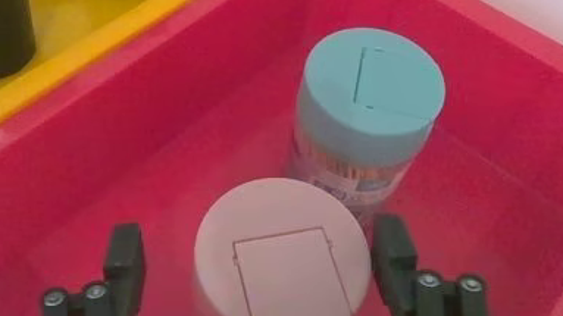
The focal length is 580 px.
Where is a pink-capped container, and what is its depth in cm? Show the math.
Location: (280, 291)
Edge pixels: (203, 219), (360, 303)
Size in pixels = √((360 − 203)² + (303 − 219)²) = 178 px
True size ≈ 4.8 cm
Depth = focal length × true size / size in pixels = 580 × 4.8 / 178 = 15.6 cm
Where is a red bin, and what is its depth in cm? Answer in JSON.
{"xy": [526, 85], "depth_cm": 24.0}
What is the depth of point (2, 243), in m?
0.221
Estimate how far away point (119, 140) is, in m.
0.240
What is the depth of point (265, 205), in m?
0.165
